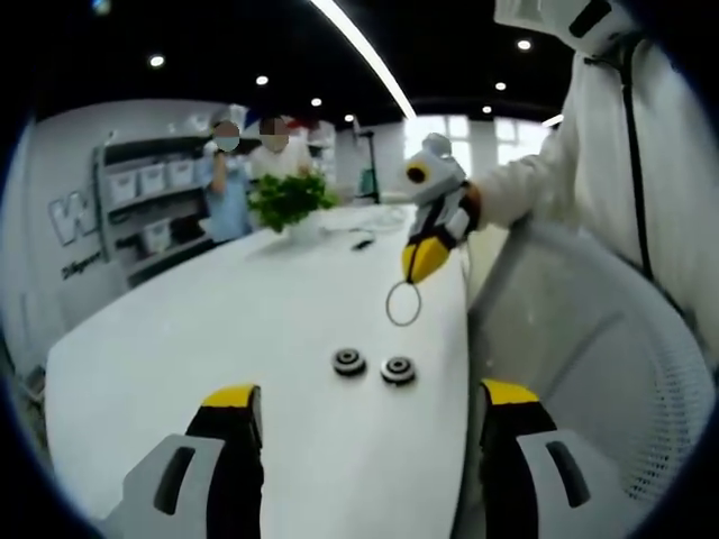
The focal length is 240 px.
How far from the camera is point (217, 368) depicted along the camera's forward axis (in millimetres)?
294

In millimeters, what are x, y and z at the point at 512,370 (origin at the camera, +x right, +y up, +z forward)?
(181, -116, 236)

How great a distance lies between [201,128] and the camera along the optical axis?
5.549ft

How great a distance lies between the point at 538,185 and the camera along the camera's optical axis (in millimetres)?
274

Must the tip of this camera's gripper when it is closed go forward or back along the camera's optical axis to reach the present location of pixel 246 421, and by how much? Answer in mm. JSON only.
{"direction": "back", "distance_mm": 49}

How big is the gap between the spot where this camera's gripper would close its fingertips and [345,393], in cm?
16.7

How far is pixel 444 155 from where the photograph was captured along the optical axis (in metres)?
0.255

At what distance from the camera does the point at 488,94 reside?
3.059 metres

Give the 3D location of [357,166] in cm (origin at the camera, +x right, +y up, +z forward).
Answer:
(-16.4, 242.9, 497.4)

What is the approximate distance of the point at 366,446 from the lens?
0.623 ft

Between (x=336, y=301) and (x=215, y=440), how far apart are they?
1.392 feet

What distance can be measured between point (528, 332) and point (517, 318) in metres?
0.040

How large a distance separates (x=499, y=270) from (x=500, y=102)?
479.1 cm

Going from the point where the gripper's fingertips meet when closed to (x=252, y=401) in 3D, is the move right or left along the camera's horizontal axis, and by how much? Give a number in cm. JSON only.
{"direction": "left", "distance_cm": 5.1}

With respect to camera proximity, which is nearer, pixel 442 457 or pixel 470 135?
pixel 442 457

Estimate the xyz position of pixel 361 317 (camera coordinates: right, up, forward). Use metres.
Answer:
(-0.007, -0.074, 0.417)

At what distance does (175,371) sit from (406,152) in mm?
5403

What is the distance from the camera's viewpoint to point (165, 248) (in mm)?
1689

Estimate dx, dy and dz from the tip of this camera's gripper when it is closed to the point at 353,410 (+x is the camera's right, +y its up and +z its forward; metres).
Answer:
(-0.017, -0.091, 0.119)

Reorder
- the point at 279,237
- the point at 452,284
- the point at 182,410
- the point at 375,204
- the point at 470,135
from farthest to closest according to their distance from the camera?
the point at 470,135
the point at 375,204
the point at 279,237
the point at 452,284
the point at 182,410

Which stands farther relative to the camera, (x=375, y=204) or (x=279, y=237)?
(x=375, y=204)

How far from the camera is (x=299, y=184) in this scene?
2.807ft

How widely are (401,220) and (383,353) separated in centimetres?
101.8

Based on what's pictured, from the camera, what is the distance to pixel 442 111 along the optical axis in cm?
415.2

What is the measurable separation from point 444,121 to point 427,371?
549.8 cm

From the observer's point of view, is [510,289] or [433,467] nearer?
[433,467]

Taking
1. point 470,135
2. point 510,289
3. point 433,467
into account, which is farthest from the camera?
point 470,135
